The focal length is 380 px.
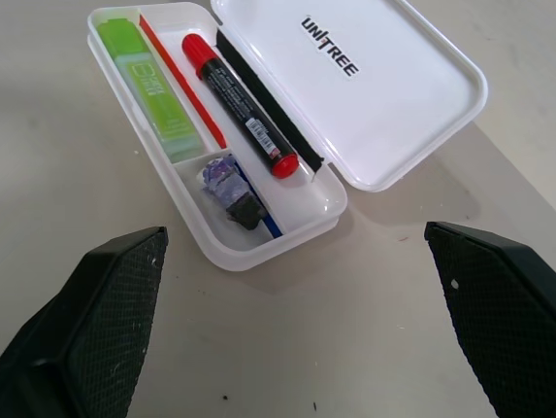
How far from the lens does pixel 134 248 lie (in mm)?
80

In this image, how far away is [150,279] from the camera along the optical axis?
3.55 inches

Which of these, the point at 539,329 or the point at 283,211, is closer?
the point at 539,329

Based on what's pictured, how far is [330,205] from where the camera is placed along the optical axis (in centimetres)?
23.4

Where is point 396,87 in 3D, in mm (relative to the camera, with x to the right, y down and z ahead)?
(65, -67, 214)

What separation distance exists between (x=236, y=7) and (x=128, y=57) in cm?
8.4

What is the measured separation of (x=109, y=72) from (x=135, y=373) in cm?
19.5

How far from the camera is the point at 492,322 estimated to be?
7.5 centimetres

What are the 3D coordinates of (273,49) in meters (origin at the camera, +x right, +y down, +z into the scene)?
(-0.003, -0.104, 0.249)

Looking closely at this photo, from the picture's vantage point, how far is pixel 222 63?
9.72 inches

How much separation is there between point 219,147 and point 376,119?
0.298ft

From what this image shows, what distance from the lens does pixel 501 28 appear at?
0.444 m

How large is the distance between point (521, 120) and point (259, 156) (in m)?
0.276

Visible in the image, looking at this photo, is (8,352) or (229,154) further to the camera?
(229,154)

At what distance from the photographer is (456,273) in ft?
0.294

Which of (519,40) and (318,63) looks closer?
(318,63)

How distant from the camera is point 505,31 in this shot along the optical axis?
0.444 m
